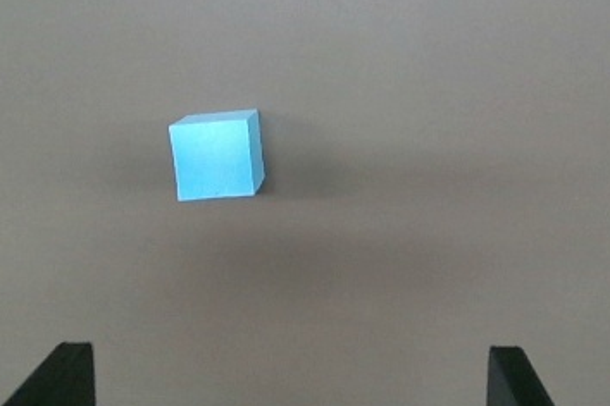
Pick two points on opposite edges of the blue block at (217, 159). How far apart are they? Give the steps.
Real size: about 6.4 cm
Endpoints: (213, 114), (221, 196)
Size in pixels = sqrt((221 - 213)^2 + (196 - 114)^2) = 82 px
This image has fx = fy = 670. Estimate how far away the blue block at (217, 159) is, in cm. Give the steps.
Distance from the camera = focal length * real size / size in pixels = 670 * 6.4 / 82 = 52.3 cm
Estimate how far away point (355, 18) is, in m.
0.555
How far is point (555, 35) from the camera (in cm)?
55.6
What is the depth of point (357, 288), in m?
0.587
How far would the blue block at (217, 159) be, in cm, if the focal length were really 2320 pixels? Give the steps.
Distance from the camera = focal length * real size / size in pixels = 2320 * 6.4 / 82 = 181.1 cm
